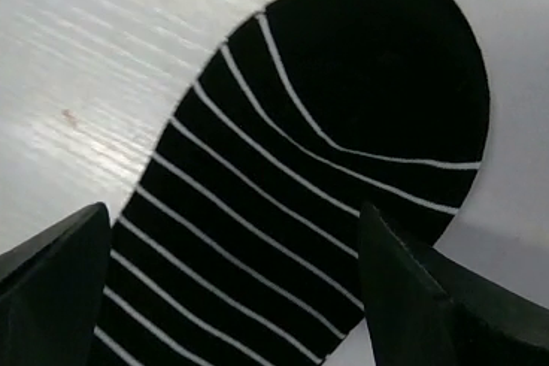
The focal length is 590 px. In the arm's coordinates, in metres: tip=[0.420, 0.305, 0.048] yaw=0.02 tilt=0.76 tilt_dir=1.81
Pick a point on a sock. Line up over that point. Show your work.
Sock: pixel (345, 97)
Going straight down, the gripper lands at: (250, 200)
Error right in the image ≈ 0.027 m
Error up in the image ≈ 0.030 m
Image right, in the arm's axes = (cos(yaw), sin(yaw)) = (cos(0.02), sin(0.02)) = (1.000, 0.020)
Image up, in the arm's axes = (-sin(yaw), cos(yaw)) = (-0.020, 1.000)
Move = error right × image right + error up × image up = 0.027 × (1.000, 0.020) + 0.030 × (-0.020, 1.000) = (0.026, 0.031) m
Target = tip + move = (0.420, 0.305) + (0.026, 0.031) = (0.446, 0.336) m
Distance to move = √(0.026² + 0.031²) = 0.040 m
Lined up already (within 0.02 m)? 0.040 ≥ 0.02, so no
